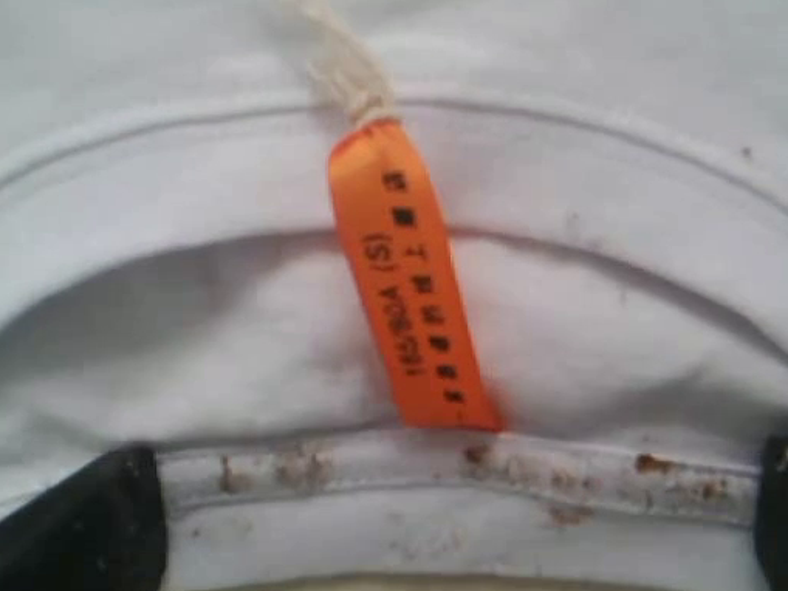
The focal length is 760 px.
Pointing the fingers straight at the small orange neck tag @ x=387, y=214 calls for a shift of 11mm left and 45mm up.
